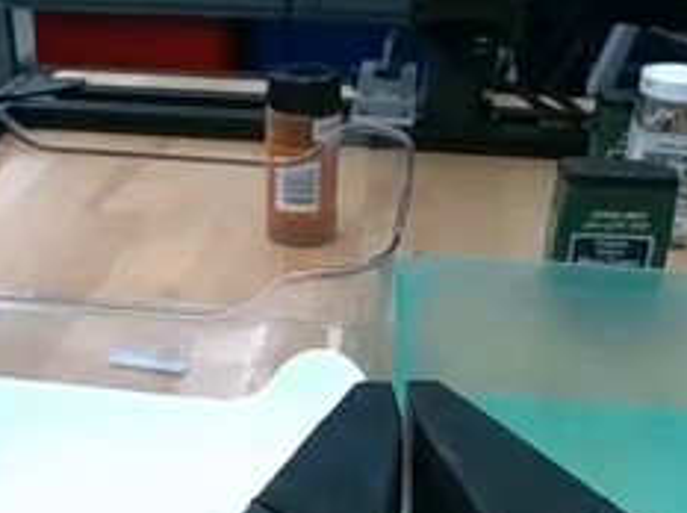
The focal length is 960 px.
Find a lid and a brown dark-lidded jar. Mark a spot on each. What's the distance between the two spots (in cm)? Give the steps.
Lid: pixel (673, 84), depth ≈ 56.2 cm
Brown dark-lidded jar: pixel (302, 89), depth ≈ 55.7 cm
Offset in the image plane ≈ 21.9 cm
Depth offset = 56.2 − 55.7 = 0.5 cm
Total distance = √(offset in the image plane² + depth offset²) = √(21.9² + 0.5²) = 21.9 cm
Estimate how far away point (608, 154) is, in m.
0.62
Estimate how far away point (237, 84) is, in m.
0.91
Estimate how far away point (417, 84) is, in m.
0.77
